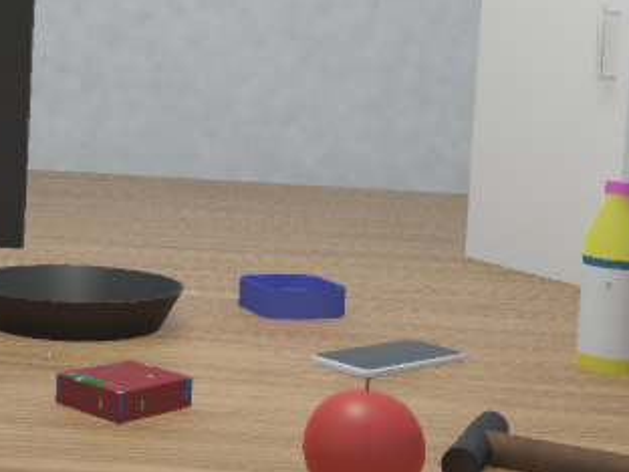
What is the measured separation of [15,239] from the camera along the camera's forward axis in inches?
37.98

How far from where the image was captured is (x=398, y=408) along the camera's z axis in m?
0.75

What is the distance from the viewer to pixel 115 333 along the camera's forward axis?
3.846ft

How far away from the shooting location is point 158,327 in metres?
1.23

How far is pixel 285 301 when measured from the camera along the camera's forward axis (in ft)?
4.43

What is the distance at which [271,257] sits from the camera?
186.1 centimetres

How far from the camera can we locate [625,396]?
3.645 ft

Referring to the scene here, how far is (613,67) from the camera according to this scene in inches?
66.25
